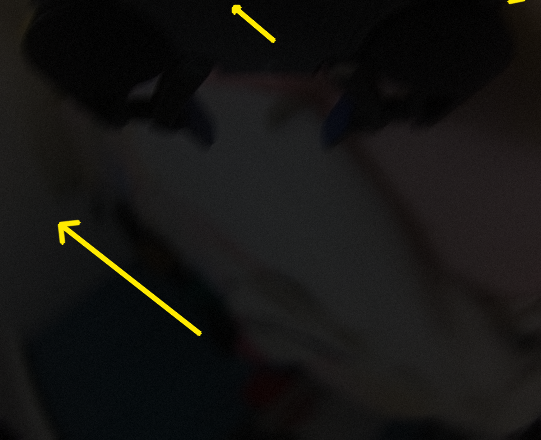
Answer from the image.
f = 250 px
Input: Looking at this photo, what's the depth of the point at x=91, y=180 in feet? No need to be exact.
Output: Estimated at 5 ft.
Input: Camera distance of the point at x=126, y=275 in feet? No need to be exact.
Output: Close to 6 ft.
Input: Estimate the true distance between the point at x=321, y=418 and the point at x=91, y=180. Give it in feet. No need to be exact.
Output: About 7 ft.
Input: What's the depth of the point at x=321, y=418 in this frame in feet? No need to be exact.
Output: 4 ft.
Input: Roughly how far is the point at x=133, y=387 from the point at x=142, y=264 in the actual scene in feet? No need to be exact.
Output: Looks like 4 ft.
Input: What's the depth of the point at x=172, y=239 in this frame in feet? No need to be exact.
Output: Its depth is about 3 ft.
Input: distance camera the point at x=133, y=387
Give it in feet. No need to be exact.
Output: Approximately 4 ft.
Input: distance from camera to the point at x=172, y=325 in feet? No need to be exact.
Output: The depth is 5 ft.
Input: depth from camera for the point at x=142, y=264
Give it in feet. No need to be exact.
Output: Maybe 7 ft.
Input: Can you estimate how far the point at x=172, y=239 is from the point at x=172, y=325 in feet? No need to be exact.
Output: roughly 4 ft
